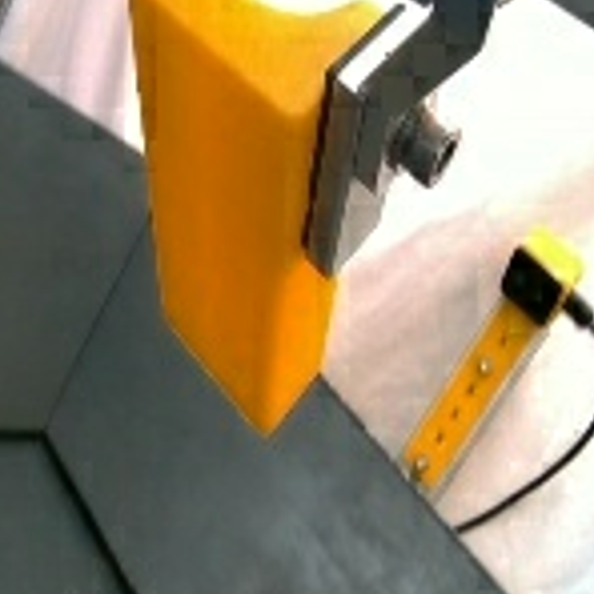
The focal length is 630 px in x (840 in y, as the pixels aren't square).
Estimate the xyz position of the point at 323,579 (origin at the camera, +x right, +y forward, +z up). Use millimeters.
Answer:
(17, 444, -146)

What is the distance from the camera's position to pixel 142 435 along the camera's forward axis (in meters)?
0.47

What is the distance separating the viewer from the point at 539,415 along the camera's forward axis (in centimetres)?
56.2

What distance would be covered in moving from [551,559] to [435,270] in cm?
20.0

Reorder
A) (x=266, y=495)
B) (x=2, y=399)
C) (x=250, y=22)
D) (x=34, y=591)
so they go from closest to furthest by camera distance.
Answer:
(x=250, y=22), (x=34, y=591), (x=2, y=399), (x=266, y=495)

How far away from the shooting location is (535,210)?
22.09 inches

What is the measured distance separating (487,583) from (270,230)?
39.6cm

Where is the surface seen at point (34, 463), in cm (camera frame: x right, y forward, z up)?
(-19.3, 44.4, -9.3)

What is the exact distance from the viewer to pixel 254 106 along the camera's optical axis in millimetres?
117

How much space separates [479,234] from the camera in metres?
0.57

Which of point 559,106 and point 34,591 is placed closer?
point 34,591

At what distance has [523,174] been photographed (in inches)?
22.32

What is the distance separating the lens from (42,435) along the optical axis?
465 millimetres

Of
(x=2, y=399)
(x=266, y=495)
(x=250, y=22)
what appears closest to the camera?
(x=250, y=22)

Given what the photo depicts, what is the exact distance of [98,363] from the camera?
50.0cm

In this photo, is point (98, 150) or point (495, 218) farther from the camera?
point (495, 218)

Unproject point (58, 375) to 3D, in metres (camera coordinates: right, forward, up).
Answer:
(-0.188, 0.477, -0.047)

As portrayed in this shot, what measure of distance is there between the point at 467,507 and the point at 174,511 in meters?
0.27

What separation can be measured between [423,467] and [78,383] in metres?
0.29

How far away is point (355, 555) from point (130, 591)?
0.519 ft

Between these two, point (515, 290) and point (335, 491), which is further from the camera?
point (515, 290)

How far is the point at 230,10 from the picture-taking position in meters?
0.12

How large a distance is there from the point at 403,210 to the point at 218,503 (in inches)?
10.66
